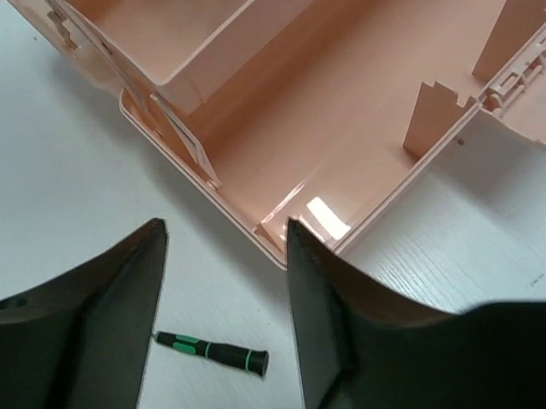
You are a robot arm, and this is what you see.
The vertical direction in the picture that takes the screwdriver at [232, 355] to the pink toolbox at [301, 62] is up.
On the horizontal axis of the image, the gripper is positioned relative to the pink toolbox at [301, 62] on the left.
